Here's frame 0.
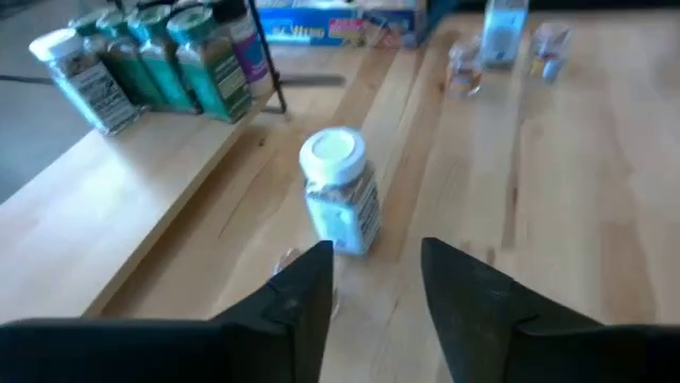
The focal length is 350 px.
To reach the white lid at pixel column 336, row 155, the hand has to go left.
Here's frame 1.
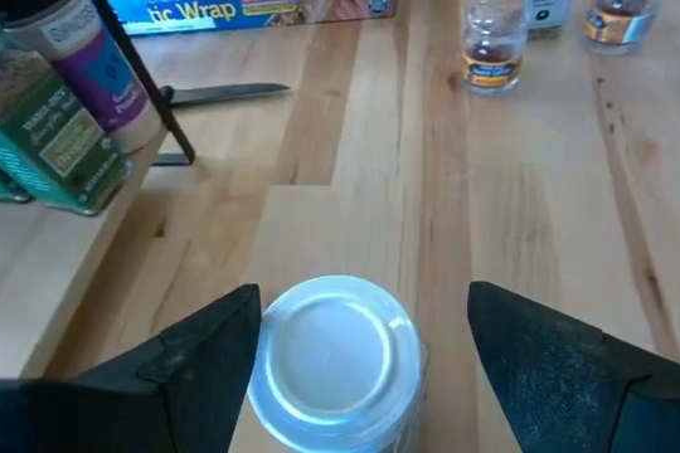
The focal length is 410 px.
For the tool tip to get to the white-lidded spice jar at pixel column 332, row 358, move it 8 millimetres to the left, 7 millimetres down and 15 millimetres back.
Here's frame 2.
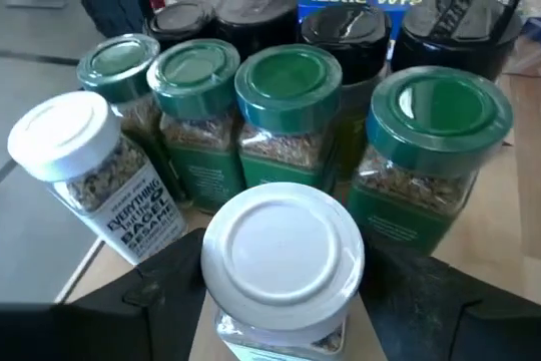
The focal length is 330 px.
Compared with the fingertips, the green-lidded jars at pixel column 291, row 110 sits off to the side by 6 millimetres to the right.
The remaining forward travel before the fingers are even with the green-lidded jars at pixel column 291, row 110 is 28 millimetres.
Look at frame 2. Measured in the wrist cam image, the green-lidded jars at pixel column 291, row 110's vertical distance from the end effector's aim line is 39 millimetres up.
